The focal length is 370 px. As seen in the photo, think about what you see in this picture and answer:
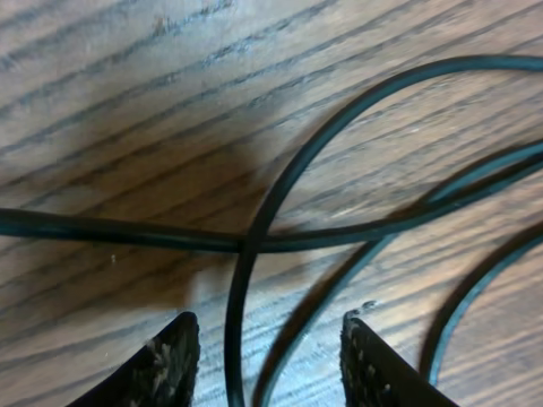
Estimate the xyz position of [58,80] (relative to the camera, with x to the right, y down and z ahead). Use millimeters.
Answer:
(-51, -29, 88)

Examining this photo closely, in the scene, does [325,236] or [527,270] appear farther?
[527,270]

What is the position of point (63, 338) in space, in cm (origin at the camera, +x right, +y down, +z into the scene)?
(-5.7, 3.7, 10.1)

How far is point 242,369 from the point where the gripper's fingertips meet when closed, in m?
0.03

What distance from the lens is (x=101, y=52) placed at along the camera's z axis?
8.8cm

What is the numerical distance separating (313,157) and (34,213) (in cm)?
7.4

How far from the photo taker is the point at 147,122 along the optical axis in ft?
0.31

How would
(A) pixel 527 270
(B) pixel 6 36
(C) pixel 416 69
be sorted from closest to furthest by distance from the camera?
(B) pixel 6 36, (C) pixel 416 69, (A) pixel 527 270

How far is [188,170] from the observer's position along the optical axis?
0.10 metres

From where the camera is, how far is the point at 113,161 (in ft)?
0.31

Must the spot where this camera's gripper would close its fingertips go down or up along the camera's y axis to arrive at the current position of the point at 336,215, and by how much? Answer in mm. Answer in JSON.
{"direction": "up", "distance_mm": 30}

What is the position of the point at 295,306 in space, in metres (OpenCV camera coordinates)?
(0.008, 0.032, 0.113)

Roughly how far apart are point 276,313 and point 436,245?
0.06 metres

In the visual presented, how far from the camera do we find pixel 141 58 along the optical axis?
90mm

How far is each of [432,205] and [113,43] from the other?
0.10 m

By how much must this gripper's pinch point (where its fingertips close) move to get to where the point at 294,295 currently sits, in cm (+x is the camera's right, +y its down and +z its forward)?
(0.7, -0.6, 1.7)

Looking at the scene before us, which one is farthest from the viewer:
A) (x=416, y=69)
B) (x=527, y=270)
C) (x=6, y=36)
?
(x=527, y=270)

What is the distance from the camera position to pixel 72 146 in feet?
0.30

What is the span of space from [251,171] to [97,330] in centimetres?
6.2

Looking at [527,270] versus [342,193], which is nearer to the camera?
[342,193]

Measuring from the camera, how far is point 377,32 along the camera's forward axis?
0.330 feet

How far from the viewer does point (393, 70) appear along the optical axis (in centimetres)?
10.4

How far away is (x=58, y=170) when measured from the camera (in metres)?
0.09

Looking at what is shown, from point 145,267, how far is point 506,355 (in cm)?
13.3

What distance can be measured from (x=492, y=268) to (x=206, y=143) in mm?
104

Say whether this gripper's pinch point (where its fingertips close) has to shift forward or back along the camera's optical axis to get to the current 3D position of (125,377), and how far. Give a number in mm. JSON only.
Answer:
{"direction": "back", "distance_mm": 33}
